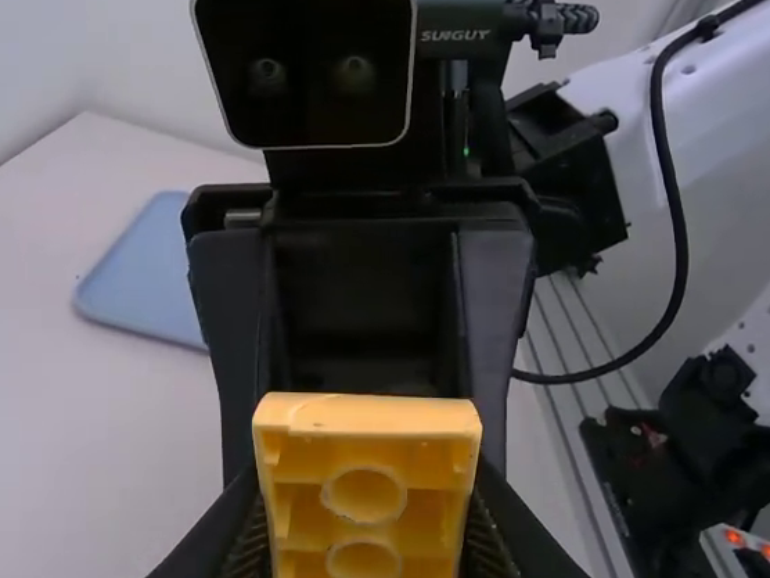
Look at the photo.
The straight-line distance between the gripper tips and the yellow block is 18 millimeters.
